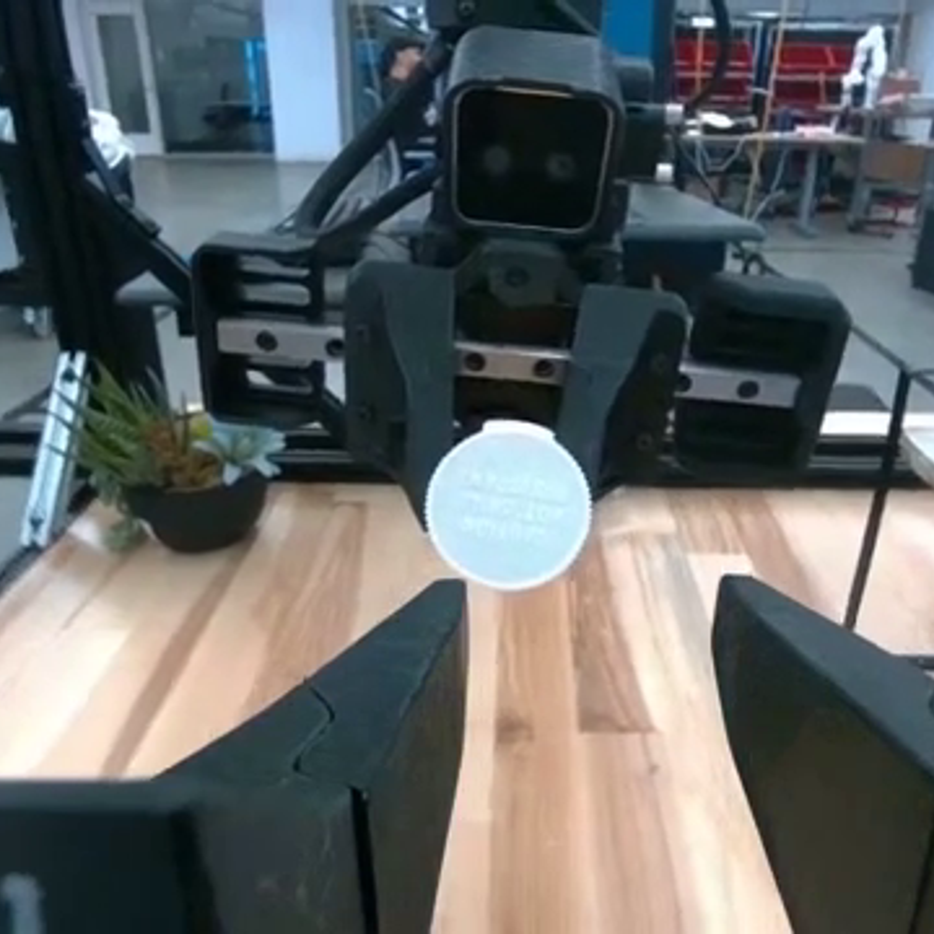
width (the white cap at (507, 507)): 26 millimetres
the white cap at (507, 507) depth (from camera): 132 millimetres
